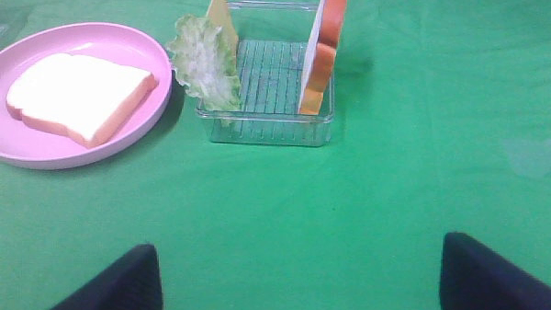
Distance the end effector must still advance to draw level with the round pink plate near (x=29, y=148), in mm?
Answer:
328 mm
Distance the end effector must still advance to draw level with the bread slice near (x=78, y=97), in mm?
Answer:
362 mm
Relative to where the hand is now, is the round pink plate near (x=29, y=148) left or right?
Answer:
left
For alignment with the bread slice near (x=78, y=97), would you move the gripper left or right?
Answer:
left
